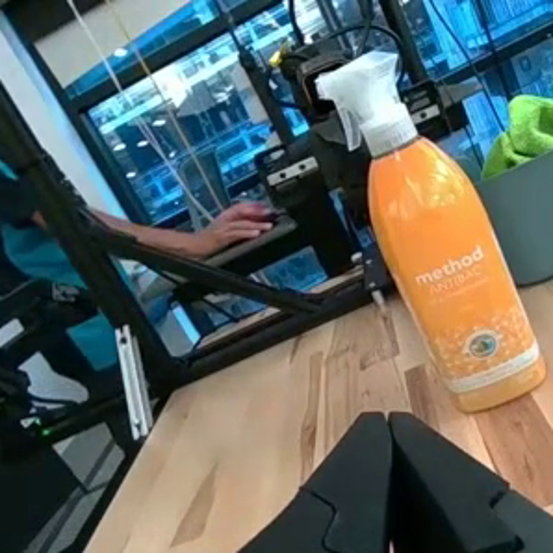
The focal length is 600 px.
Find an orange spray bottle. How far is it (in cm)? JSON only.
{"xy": [433, 232], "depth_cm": 39.2}
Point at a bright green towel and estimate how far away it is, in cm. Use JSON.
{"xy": [550, 121], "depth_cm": 56.5}
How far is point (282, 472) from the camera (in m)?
0.496
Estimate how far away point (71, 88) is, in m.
3.693
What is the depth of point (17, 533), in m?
2.585
